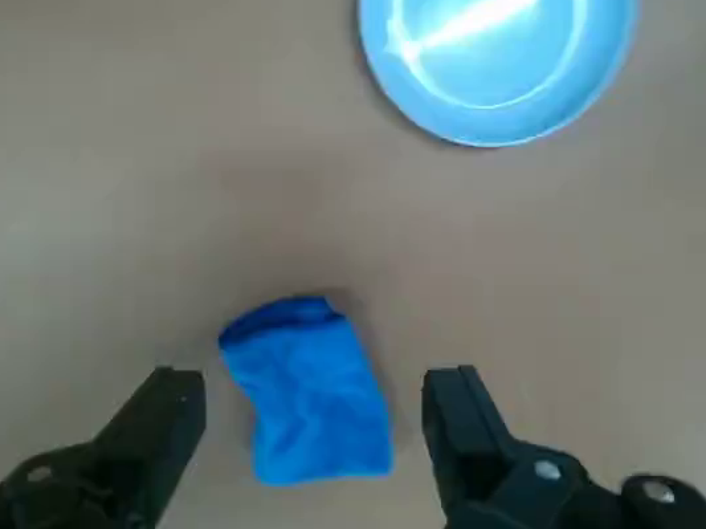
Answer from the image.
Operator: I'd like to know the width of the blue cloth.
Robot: 0.094 meters
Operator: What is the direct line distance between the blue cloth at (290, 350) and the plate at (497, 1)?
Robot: 0.306 meters
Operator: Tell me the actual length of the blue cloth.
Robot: 0.157 meters
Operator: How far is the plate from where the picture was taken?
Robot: 0.379 meters
